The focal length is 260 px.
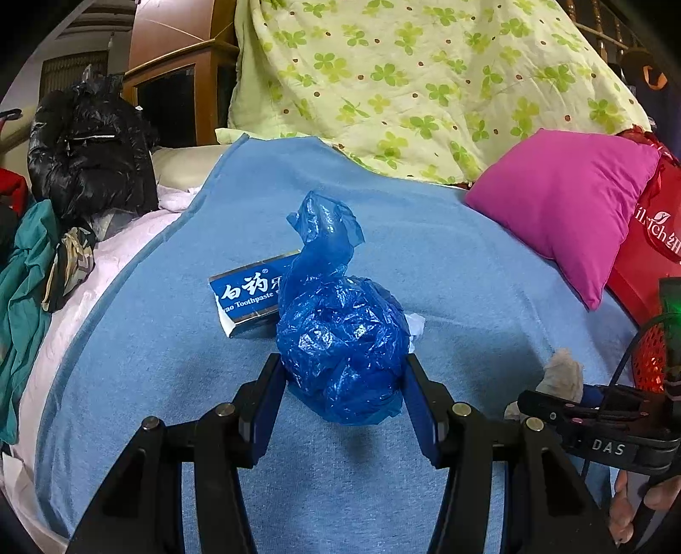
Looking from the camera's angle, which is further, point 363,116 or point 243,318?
point 363,116

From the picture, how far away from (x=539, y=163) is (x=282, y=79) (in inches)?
29.37

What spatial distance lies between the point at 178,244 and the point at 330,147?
421 millimetres

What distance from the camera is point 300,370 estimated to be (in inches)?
4.06

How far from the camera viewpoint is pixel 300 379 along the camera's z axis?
0.345 ft

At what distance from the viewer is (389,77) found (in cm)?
66.1

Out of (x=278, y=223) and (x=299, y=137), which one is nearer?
(x=278, y=223)

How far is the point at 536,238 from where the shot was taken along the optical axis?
353mm

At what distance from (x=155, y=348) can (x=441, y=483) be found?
253 millimetres

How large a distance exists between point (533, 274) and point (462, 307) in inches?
6.62

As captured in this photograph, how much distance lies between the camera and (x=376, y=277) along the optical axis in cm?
28.6

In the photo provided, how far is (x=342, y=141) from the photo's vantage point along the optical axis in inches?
26.81

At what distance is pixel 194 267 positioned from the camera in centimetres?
28.1

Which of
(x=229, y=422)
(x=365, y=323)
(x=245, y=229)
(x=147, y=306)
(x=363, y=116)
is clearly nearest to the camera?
(x=229, y=422)

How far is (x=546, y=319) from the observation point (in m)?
0.24

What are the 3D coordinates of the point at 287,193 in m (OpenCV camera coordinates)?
(-0.098, -0.187, 0.460)

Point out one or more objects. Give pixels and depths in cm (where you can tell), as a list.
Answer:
- crumpled blue plastic bag (340, 336): 10.0 cm
- magenta pillow (566, 209)
- red bag (656, 243)
- blue toothpaste box (247, 298): 19.5 cm
- black jacket (89, 149)
- blue blanket (447, 272): 29.8 cm

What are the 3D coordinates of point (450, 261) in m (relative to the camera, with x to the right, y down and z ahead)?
(0.144, -0.041, 0.317)
